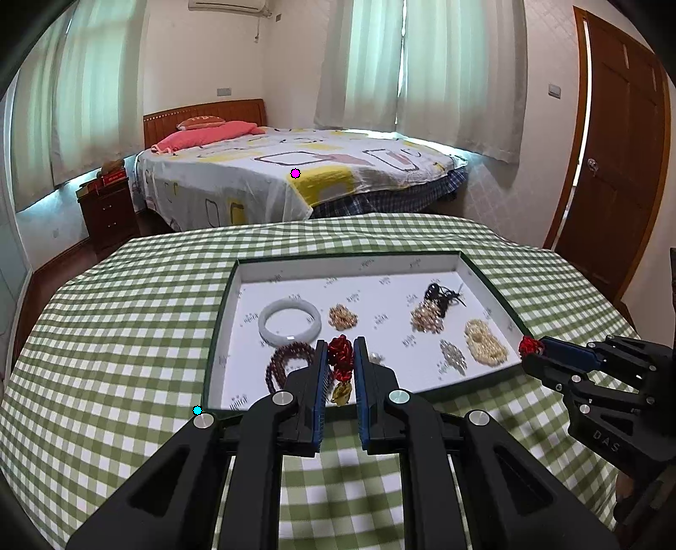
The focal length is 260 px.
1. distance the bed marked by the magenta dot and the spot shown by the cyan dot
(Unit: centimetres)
about 55.7 cm
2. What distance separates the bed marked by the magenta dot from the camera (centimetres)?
about 59.0 cm
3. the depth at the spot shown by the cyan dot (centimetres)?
about 18.6 cm
